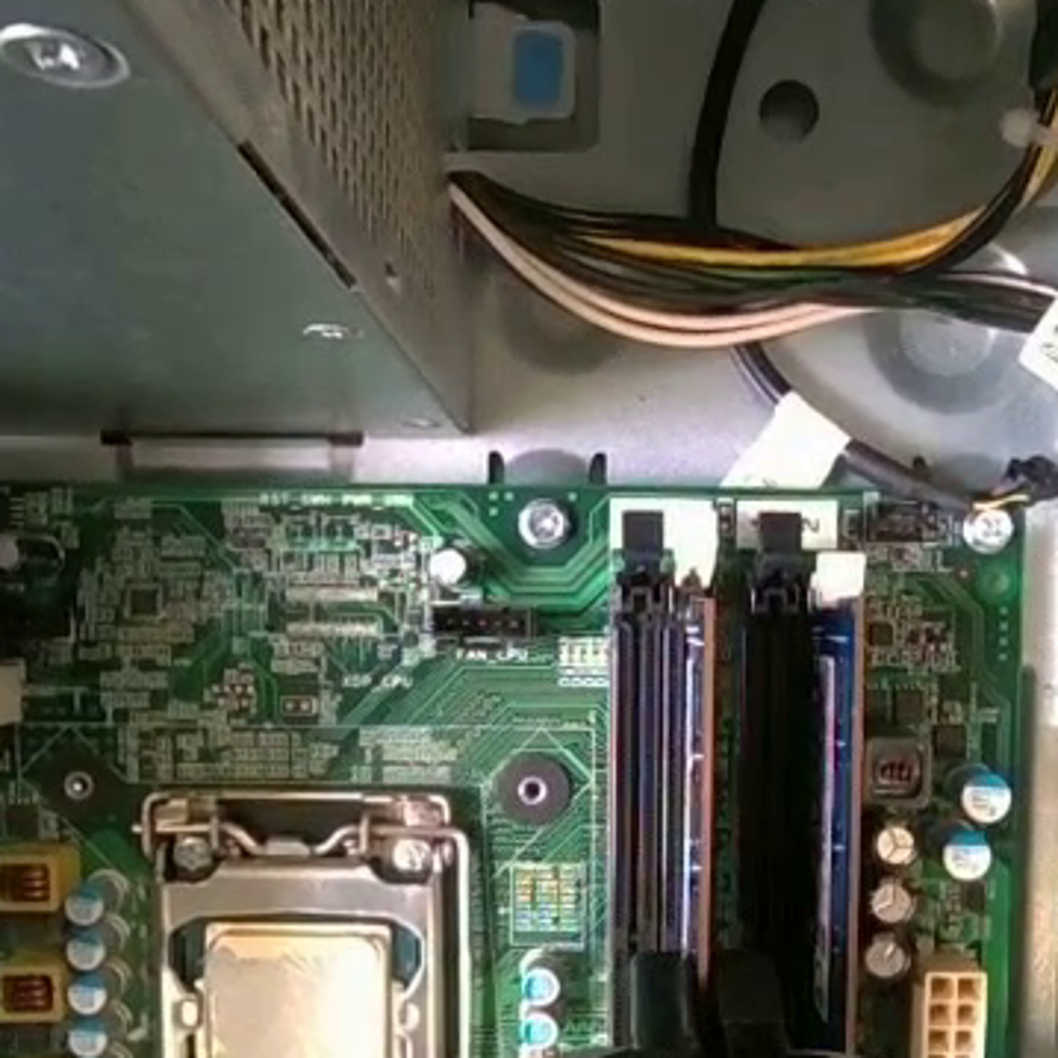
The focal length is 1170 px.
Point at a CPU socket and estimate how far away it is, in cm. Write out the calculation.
Pixel: (310, 909)
Edges: (159, 984), (468, 962)
Span in pixels = sqrt((468 - 159)^2 + (984 - 962)^2) = 310 px
Actual span: about 5.0 cm
Depth = focal length * actual span / span in pixels = 1170 * 5.0 / 310 = 18.9 cm
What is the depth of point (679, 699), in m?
0.16
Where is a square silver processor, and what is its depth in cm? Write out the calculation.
Pixel: (299, 991)
Edges: (204, 1021), (393, 1021)
Span in pixels = 393 - 204 = 189 px
Actual span: about 3.1 cm
Depth = focal length * actual span / span in pixels = 1170 * 3.1 / 189 = 19.2 cm
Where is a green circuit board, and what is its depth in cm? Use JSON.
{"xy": [240, 638], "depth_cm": 19.0}
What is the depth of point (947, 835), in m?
0.18
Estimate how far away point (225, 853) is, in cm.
18.9
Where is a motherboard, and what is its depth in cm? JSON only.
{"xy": [122, 826], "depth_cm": 19.1}
